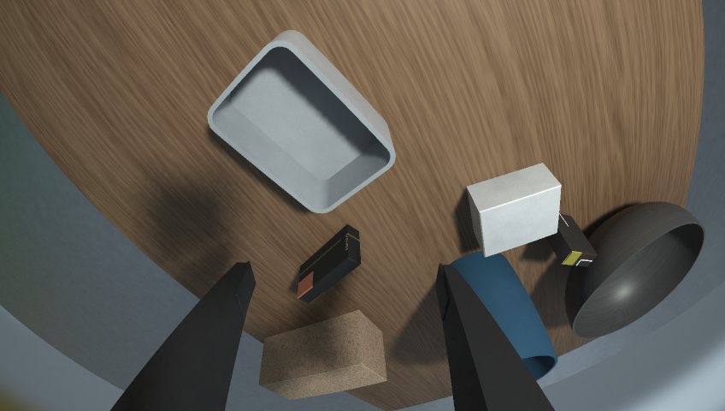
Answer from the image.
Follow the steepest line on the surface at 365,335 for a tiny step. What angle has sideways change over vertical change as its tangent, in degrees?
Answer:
0
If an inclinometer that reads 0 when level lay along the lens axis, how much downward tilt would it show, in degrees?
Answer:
51
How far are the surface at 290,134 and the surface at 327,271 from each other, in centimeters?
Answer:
11
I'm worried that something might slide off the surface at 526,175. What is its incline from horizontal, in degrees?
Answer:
90
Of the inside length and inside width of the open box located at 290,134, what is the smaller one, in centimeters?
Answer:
6
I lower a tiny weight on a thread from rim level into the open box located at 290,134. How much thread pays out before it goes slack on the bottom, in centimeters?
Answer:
3
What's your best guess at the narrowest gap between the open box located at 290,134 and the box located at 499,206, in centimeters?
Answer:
8
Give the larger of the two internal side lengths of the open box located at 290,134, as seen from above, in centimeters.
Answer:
9
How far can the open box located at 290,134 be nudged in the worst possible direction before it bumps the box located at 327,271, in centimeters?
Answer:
4
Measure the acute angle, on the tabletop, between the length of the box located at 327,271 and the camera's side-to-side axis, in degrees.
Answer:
48
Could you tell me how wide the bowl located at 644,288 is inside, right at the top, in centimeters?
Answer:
18
